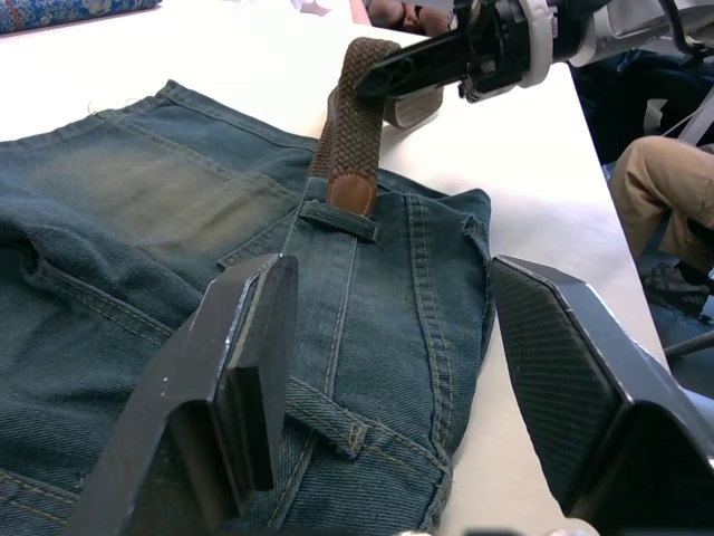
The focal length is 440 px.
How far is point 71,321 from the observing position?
0.220 meters

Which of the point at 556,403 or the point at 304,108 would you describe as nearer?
the point at 556,403

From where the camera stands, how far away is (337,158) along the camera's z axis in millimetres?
290

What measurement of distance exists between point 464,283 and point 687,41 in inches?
8.11

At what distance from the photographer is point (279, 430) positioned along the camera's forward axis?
0.071 m

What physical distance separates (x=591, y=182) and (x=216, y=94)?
374 mm

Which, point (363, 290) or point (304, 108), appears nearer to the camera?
point (363, 290)

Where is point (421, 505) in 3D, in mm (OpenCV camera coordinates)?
(27, 93, 170)

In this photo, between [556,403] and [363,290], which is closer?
[556,403]

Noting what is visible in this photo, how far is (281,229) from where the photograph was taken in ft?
0.957

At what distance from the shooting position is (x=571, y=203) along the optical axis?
1.181 ft

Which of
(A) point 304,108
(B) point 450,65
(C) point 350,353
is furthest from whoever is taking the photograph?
(A) point 304,108

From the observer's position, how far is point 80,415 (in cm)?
18.4

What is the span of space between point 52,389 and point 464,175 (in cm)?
32.2

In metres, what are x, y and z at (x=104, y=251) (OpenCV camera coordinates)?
(-0.137, -0.008, 0.241)

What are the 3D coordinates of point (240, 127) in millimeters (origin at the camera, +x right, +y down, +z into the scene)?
(-100, -123, 391)

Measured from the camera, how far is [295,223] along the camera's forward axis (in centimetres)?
28.3

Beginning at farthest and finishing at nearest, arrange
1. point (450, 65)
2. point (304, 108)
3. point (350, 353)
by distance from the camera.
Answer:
1. point (304, 108)
2. point (450, 65)
3. point (350, 353)

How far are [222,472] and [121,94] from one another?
18.31 inches

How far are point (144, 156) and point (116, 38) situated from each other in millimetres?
313

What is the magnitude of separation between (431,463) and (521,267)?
0.127m

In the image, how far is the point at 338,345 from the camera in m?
0.218

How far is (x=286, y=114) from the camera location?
430mm
